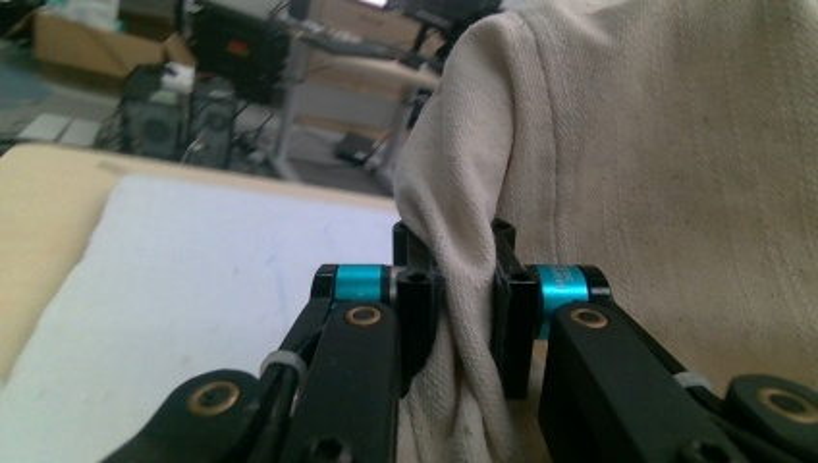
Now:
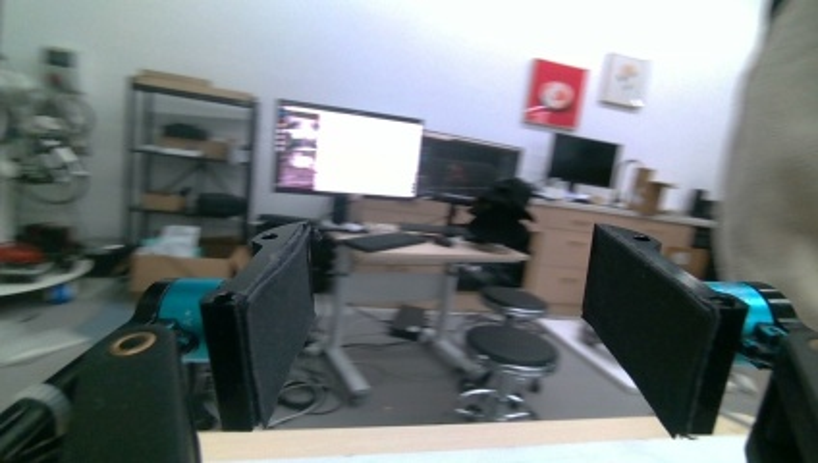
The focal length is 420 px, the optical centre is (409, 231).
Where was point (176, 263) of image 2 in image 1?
[94, 35]
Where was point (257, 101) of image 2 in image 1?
out of view
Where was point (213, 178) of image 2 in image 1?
out of view
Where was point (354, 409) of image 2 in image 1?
hidden
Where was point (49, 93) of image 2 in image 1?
out of view
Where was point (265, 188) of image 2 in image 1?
out of view
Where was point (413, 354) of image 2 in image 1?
[357, 178]
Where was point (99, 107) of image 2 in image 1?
out of view
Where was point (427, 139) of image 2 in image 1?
out of view
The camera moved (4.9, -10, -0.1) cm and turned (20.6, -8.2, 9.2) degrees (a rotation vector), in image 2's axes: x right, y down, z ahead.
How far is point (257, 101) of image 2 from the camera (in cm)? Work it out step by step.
In image 1: out of view, so can't triangulate
Estimated depth: about 283.9 cm
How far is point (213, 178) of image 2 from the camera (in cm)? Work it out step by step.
In image 1: out of view, so can't triangulate
Estimated depth: about 304.5 cm
